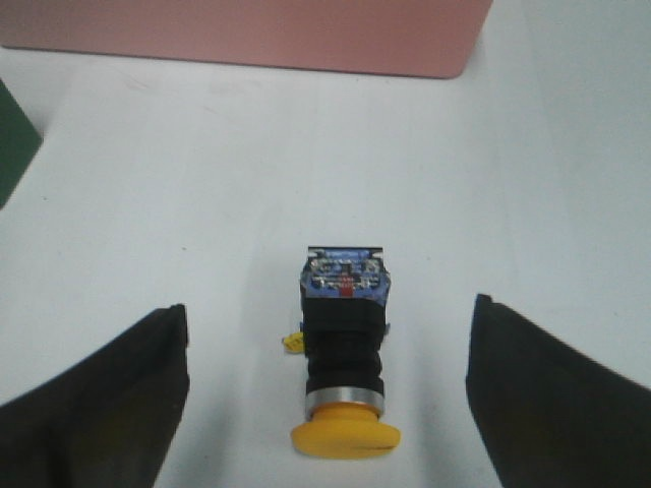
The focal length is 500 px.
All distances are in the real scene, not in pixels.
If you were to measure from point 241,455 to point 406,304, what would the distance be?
0.094 metres

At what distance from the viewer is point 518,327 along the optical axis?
96mm

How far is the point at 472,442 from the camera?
198 millimetres

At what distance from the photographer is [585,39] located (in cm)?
32.6

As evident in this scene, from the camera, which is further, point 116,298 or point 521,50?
point 521,50

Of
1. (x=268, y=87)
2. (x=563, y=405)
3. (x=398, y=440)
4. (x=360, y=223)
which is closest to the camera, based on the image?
(x=563, y=405)

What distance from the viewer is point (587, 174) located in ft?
0.875

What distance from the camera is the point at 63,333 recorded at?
0.220 meters

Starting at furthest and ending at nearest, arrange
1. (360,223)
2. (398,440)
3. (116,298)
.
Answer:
(360,223)
(116,298)
(398,440)

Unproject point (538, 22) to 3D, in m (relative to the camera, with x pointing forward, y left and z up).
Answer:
(0.335, -0.141, 0.132)

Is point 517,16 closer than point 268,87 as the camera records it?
No

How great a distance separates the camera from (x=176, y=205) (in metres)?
0.257

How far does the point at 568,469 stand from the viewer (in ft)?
0.252

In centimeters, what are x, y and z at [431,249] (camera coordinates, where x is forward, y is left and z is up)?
(24.3, -5.1, -1.4)

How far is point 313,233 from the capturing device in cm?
24.8

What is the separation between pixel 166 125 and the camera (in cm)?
28.6

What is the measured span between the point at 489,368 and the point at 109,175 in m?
0.228

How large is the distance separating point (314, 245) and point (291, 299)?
30 mm

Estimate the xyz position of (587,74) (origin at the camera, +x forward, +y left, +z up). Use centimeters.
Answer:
(30.8, -16.0, 9.0)

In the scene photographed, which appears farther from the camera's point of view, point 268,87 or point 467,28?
point 268,87

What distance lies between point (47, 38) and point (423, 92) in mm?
229

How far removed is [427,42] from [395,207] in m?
0.097

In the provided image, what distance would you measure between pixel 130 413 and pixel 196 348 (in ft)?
0.447
